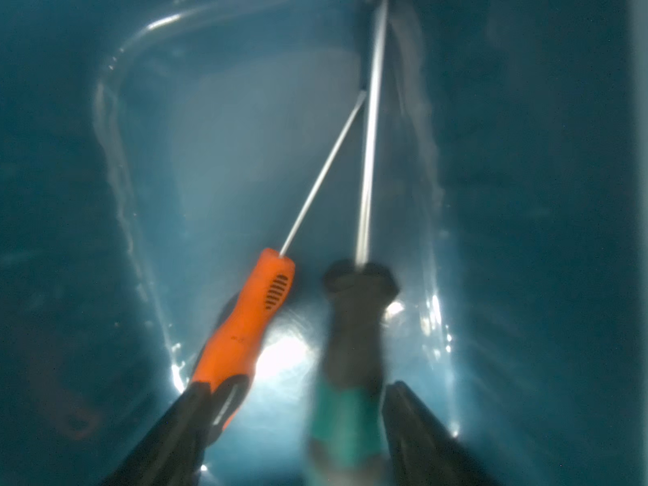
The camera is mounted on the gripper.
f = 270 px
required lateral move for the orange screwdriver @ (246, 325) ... Left
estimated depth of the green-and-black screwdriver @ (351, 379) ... 10 centimeters
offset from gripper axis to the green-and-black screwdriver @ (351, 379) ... Right 2 centimeters; up 0 centimeters
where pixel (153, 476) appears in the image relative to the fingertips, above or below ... Below
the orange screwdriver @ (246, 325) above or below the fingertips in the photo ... Above
